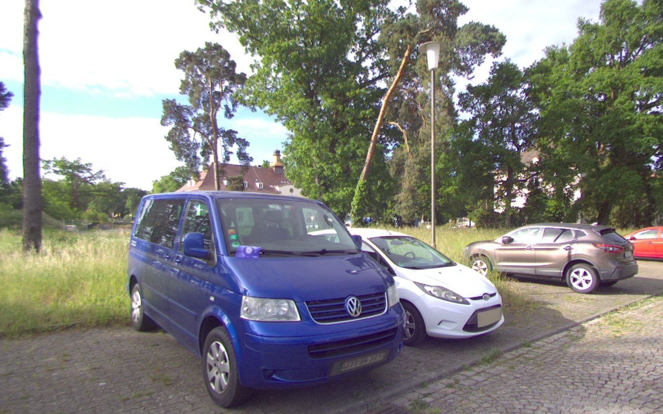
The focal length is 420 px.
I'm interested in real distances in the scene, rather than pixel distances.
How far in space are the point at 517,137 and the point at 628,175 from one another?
11218 millimetres

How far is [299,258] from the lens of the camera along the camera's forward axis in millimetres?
3874

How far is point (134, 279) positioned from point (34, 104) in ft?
35.0

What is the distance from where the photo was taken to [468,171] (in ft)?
135

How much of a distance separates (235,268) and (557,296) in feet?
26.2

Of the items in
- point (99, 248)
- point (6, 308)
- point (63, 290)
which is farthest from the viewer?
point (99, 248)

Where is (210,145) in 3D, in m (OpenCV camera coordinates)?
(-13.68, -6.69, 47.60)

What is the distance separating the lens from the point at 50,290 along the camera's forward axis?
7591 mm

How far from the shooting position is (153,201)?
19.8 ft

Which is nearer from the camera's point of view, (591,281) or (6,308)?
(6,308)

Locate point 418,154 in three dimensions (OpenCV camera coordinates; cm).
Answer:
(686, -400, 3269)

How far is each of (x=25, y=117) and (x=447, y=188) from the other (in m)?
52.8

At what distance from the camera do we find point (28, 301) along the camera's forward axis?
678 cm

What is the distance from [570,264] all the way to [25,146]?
15984 mm

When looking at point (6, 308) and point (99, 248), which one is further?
point (99, 248)

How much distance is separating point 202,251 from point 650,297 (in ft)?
31.5

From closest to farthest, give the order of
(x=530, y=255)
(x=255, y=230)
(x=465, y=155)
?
(x=255, y=230), (x=530, y=255), (x=465, y=155)

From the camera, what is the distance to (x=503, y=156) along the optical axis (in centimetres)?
3960

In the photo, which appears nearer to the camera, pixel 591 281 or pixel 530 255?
pixel 591 281

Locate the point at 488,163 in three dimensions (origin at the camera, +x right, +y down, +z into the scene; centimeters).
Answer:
(1611, -436, 4237)

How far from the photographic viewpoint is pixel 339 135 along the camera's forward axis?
36.0 meters

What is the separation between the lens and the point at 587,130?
46.1 m

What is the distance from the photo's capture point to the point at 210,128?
5031 centimetres
